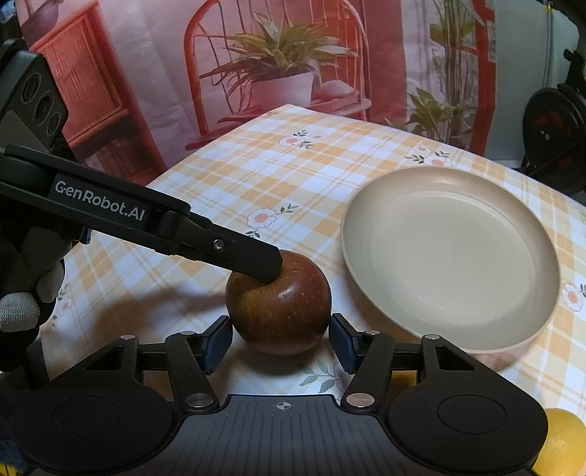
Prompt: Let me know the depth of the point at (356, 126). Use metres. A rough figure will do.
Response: 0.40 meters

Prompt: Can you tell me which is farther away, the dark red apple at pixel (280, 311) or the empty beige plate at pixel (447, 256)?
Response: The empty beige plate

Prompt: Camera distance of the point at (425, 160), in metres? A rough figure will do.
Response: 0.30 meters

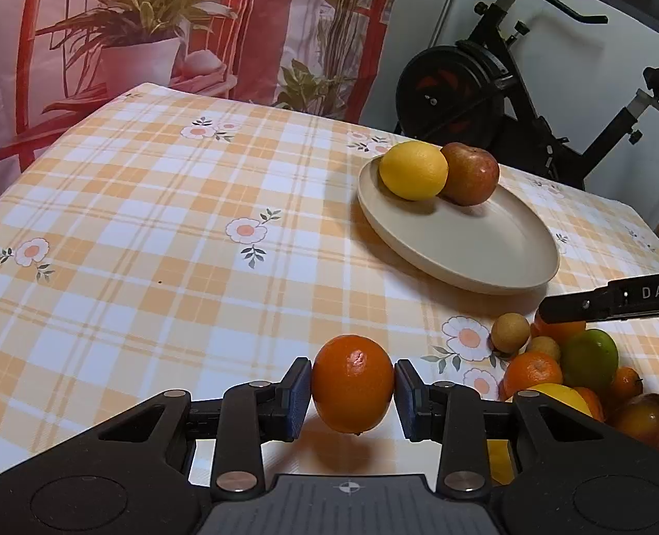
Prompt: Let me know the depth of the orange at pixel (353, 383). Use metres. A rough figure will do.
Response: 0.14 meters

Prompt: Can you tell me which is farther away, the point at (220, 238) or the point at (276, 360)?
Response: The point at (220, 238)

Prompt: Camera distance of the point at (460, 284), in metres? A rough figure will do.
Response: 0.26 meters

